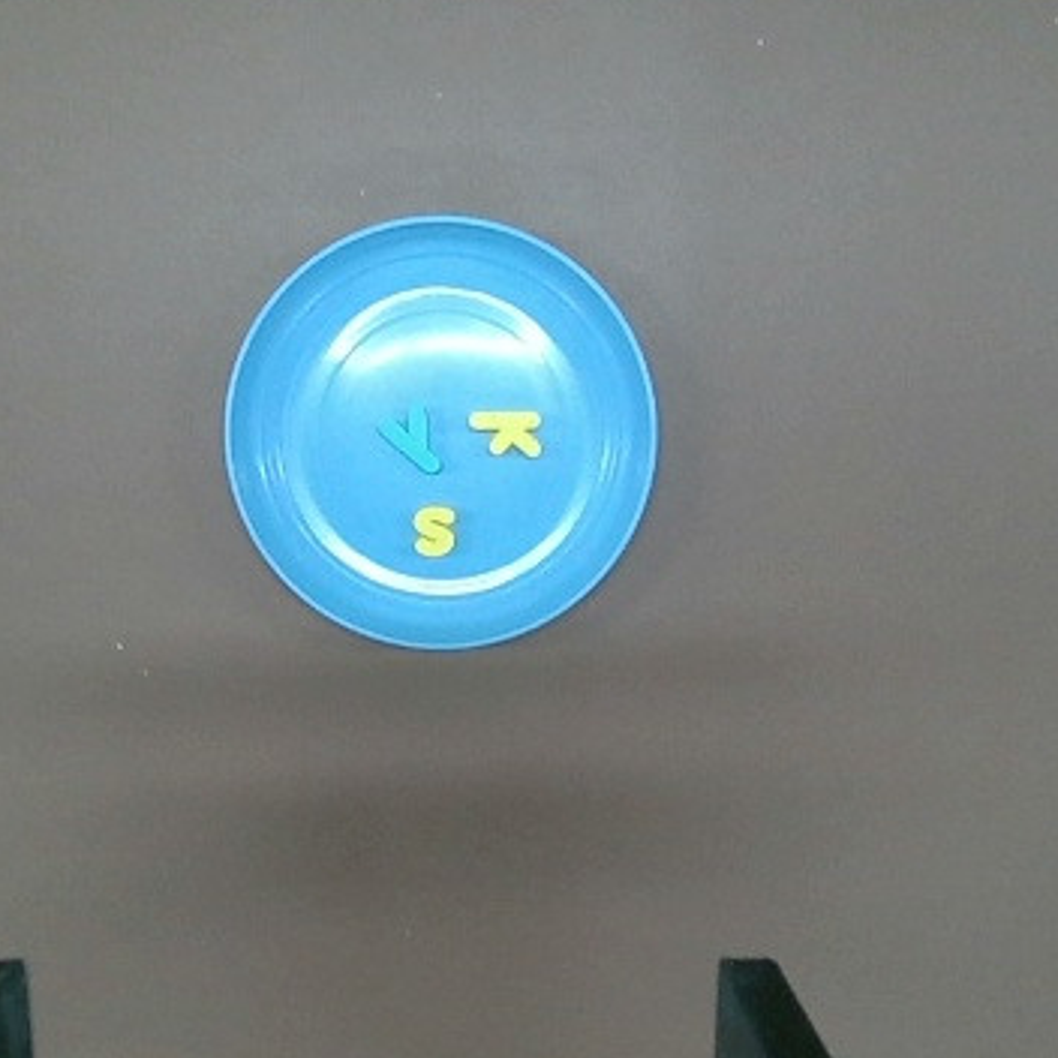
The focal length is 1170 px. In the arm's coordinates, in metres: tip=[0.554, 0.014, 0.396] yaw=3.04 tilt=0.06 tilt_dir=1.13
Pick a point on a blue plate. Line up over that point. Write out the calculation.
Blue plate: at (437, 389)
Going straight down, the gripper lands at: (446, 557)
Gap right in the image: about -0.002 m
Gap up in the image: about 0.079 m
Image right, in the arm's axes = (cos(yaw), sin(yaw)) = (cos(3.04), sin(3.04)) = (-0.995, 0.101)
Image up, in the arm's axes = (-sin(yaw), cos(yaw)) = (-0.101, -0.995)
Move = gap right * image right + gap up * image up = -0.002 * (-0.995, 0.101) + 0.079 * (-0.101, -0.995) = (-0.006, -0.079) m
Target = tip + move = (0.554, 0.014) + (-0.006, -0.079) = (0.548, -0.065) m
Length of the move = sqrt((-0.006)^2 + (-0.079)^2) = 0.079 m
Lined up before moving (within 0.02 m)? 0.079 >= 0.02, so no
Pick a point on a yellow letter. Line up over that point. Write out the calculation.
Yellow letter: at (437, 518)
Going straight down, the gripper lands at: (446, 557)
Gap right in the image: about -0.004 m
Gap up in the image: about 0.019 m
Image right, in the arm's axes = (cos(yaw), sin(yaw)) = (cos(3.04), sin(3.04)) = (-0.995, 0.101)
Image up, in the arm's axes = (-sin(yaw), cos(yaw)) = (-0.101, -0.995)
Move = gap right * image right + gap up * image up = -0.004 * (-0.995, 0.101) + 0.019 * (-0.101, -0.995) = (0.002, -0.019) m
Target = tip + move = (0.554, 0.014) + (0.002, -0.019) = (0.556, -0.005) m
Length of the move = sqrt(0.002^2 + (-0.019)^2) = 0.019 m
Lined up before moving (within 0.02 m)? 0.019 < 0.02, so yes
